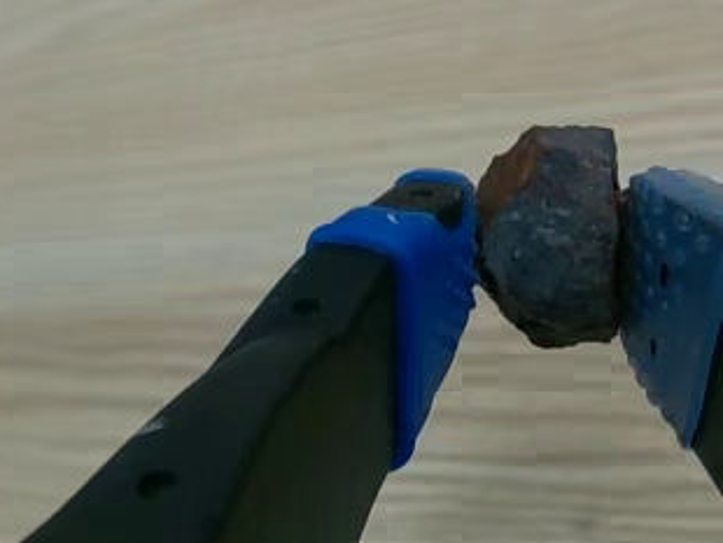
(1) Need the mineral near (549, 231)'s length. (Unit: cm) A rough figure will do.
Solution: approx. 3 cm
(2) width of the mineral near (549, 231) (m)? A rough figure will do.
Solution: approx. 0.02 m
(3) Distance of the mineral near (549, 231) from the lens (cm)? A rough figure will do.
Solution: approx. 13 cm
